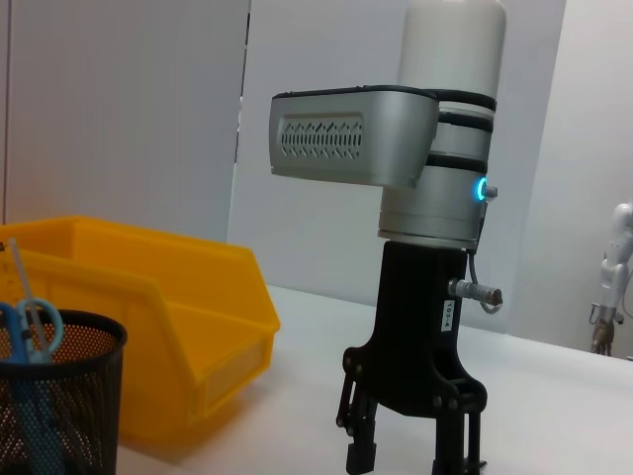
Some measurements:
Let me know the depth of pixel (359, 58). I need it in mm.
786

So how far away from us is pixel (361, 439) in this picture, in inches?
14.3

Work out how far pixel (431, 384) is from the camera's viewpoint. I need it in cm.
32.0

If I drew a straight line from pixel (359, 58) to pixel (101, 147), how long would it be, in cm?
36.3

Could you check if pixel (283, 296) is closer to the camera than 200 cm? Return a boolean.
true

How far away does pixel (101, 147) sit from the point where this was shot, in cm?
58.7

